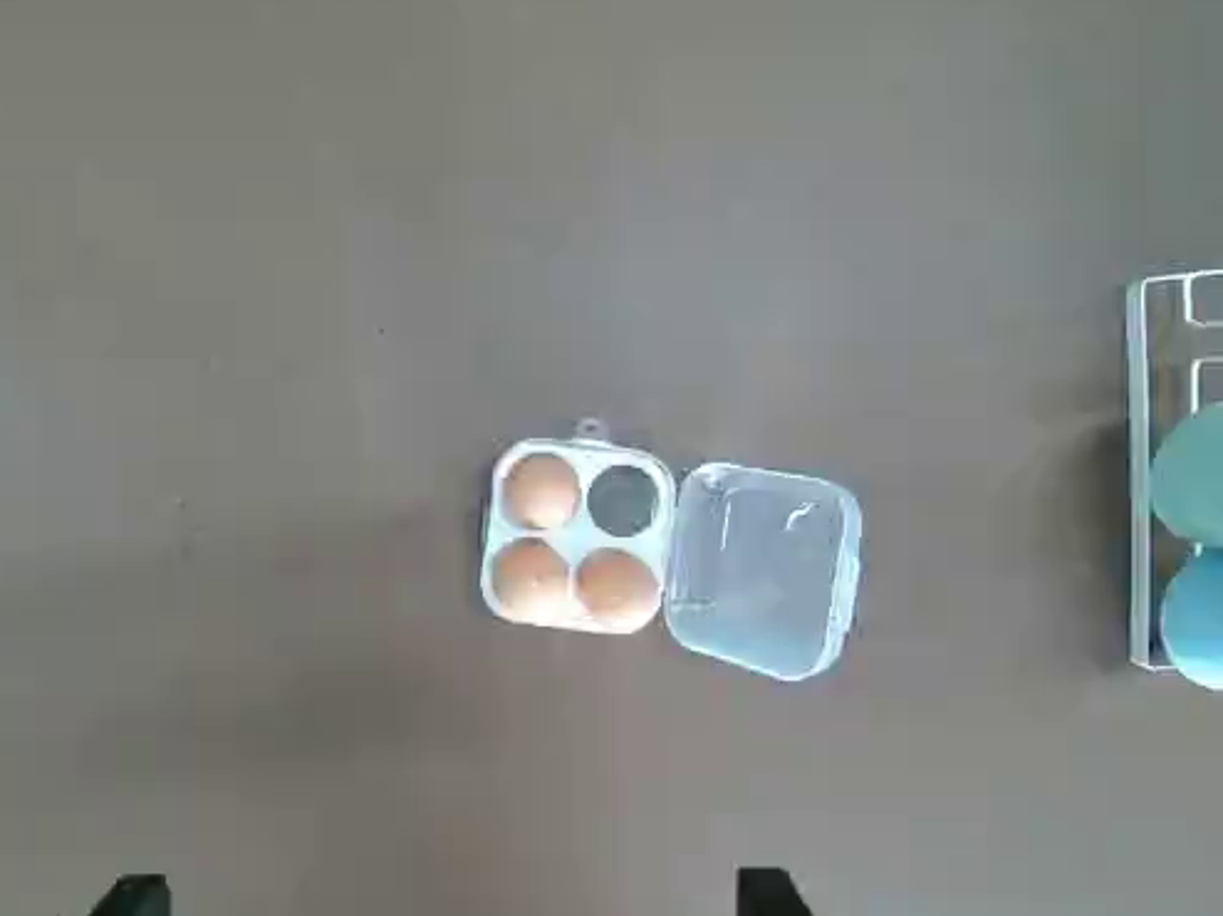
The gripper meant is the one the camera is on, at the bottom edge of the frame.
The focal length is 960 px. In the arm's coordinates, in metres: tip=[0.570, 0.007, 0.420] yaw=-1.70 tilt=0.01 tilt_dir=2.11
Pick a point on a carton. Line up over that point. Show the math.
Carton: pixel (667, 560)
Going straight down, the gripper lands at: (508, 557)
Gap right in the image ≈ 0.088 m
Gap up in the image ≈ -0.004 m
Image right, in the arm's axes = (cos(yaw), sin(yaw)) = (cos(-1.70), sin(-1.70)) = (-0.129, -0.992)
Image up, in the arm's axes = (-sin(yaw), cos(yaw)) = (0.992, -0.129)
Move = gap right · image right + gap up · image up = 0.088 · (-0.129, -0.992) + (-0.004) · (0.992, -0.129) = (-0.015, -0.087) m
Target = tip + move = (0.570, 0.007) + (-0.015, -0.087) = (0.555, -0.080) m
Length of the move = √((-0.015)² + (-0.087)²) = 0.088 m
Lined up already (within 0.02 m)? 0.088 ≥ 0.02, so no
